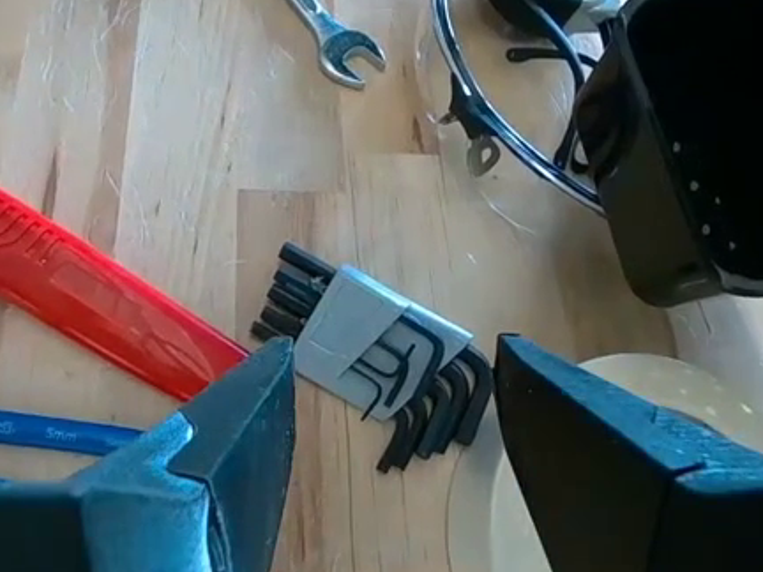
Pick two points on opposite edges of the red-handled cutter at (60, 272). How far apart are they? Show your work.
Real size: about 2.9 cm
Endpoints: (38, 317), (79, 237)
Size in the image = sqrt((79 - 38)^2 + (317 - 237)^2) = 90 px
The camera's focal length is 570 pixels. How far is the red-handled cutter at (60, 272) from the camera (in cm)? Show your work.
Depth = focal length * real size / size in the image = 570 * 2.9 / 90 = 18.4 cm
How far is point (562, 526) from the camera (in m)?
0.079
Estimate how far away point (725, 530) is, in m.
0.050
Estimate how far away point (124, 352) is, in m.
0.188
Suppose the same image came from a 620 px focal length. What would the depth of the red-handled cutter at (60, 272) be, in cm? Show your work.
Depth = focal length * real size / size in the image = 620 * 2.9 / 90 = 20.0 cm
